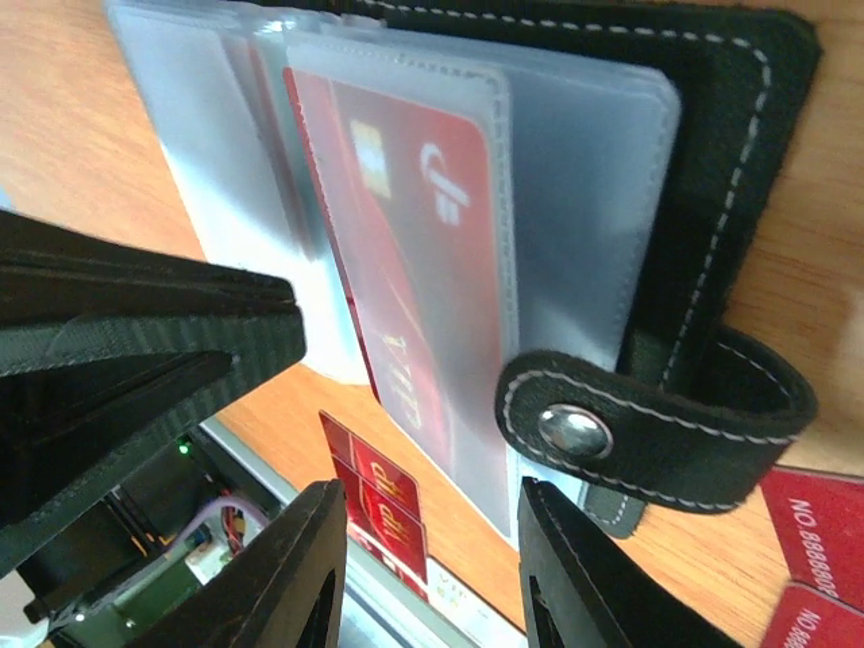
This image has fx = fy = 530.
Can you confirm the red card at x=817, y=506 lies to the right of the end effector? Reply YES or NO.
YES.
